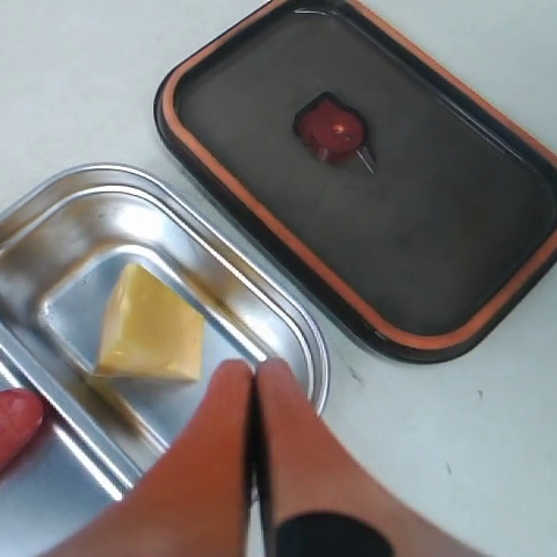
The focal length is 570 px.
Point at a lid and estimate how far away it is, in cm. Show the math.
Pixel: (409, 203)
Edges: (226, 33), (516, 302)
Apparent size = √((516 - 226)² + (302 - 33)²) = 396 px
Actual size ≈ 22.1 cm
Distance = focal length × actual size / apparent size = 570 × 22.1 / 396 = 31.8 cm
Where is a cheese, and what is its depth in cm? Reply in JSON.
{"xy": [151, 330], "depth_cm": 23.2}
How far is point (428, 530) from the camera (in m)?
0.063
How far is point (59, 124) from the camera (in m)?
0.327
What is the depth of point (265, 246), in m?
0.298
